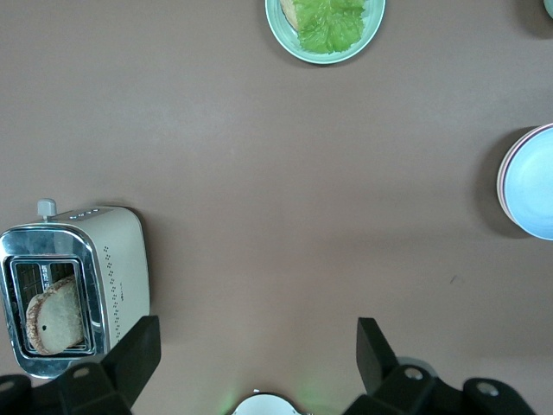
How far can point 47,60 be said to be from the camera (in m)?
0.598

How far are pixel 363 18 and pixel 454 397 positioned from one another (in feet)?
1.967

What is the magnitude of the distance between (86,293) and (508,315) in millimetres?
763

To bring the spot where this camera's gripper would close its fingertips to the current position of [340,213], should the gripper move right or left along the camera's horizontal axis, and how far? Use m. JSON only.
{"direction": "right", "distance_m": 0.125}

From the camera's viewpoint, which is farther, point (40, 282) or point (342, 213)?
point (342, 213)

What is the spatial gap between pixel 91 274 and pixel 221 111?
1.124 feet

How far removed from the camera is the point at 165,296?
2.208ft

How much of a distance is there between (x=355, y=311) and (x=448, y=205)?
0.271 meters

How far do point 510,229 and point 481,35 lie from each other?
355 millimetres

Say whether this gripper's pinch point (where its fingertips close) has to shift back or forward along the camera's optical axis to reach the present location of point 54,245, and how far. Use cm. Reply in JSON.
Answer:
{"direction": "forward", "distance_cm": 31.4}

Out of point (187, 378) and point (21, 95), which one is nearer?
point (21, 95)

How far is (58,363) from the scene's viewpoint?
1.669 ft

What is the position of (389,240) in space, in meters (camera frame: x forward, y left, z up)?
(0.640, -0.210, -0.057)

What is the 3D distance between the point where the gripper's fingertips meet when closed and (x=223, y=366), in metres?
0.603

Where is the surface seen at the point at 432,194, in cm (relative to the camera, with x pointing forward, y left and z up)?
(62.2, -28.6, 3.0)

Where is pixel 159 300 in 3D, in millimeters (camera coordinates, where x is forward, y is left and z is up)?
(675, 242, -180)

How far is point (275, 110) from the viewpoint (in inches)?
23.72

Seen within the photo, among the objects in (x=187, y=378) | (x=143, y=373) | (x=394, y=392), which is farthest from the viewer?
(x=187, y=378)

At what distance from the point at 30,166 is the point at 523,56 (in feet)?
3.008

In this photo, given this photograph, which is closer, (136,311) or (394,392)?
(394,392)

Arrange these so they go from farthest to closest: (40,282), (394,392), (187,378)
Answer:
(187,378) > (40,282) > (394,392)

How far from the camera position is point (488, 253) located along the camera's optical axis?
25.16 inches

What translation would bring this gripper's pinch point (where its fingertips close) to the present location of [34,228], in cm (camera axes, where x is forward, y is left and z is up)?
(31.3, 34.2, 3.7)

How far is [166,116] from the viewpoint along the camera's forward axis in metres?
0.610

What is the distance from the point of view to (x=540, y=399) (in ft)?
2.264

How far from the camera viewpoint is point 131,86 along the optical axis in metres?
0.603

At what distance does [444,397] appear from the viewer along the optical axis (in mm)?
100
